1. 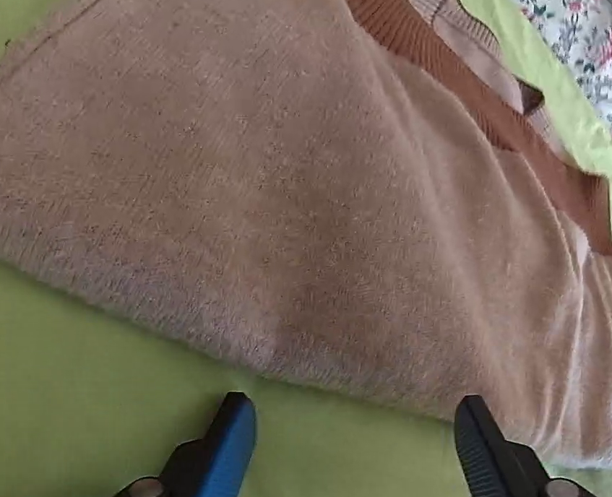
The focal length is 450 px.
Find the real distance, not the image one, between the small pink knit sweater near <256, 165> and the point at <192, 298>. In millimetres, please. 48 millimeters
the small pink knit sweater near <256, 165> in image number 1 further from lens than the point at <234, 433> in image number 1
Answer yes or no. yes
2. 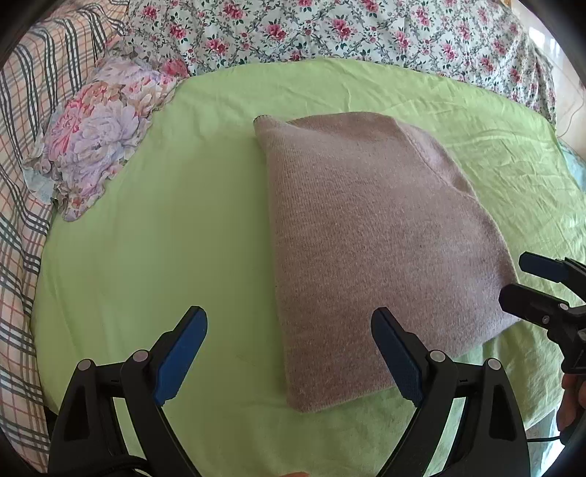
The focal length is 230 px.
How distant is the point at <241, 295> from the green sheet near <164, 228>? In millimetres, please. 132 millimeters
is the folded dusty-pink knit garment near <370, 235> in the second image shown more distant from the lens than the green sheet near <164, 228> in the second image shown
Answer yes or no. no
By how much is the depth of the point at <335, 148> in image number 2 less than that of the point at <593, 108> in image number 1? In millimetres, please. 268 millimeters
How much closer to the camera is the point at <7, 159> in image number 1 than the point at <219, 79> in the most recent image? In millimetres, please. 290 millimeters
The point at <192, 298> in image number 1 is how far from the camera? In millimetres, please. 111 millimeters
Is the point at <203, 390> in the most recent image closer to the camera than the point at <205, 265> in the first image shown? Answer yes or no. no
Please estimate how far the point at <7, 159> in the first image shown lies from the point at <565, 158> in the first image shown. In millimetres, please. 439 millimeters
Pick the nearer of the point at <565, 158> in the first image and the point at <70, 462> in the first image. the point at <70, 462> in the first image
